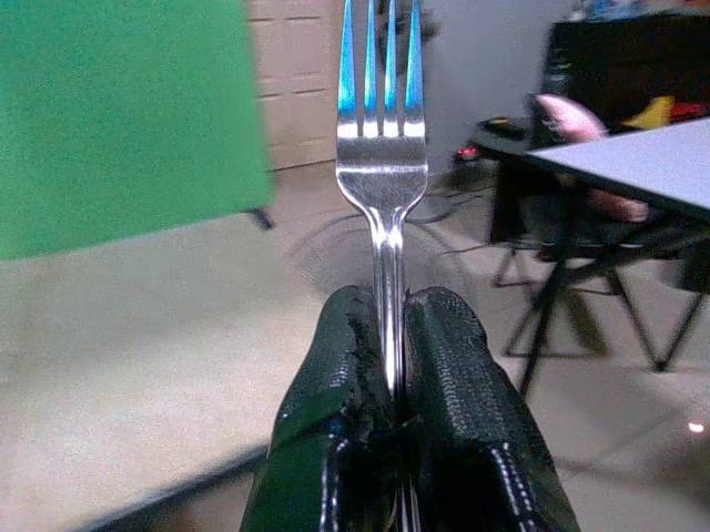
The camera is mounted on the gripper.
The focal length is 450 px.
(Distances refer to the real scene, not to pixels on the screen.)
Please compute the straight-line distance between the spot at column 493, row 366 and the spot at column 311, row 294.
~0.32 m

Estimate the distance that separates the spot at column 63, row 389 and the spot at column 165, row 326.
~0.08 m

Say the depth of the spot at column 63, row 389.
~0.31 m

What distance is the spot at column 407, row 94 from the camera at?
~0.12 m

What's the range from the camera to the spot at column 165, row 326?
~0.36 m

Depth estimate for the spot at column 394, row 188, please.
~0.11 m

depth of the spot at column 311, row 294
~0.39 m

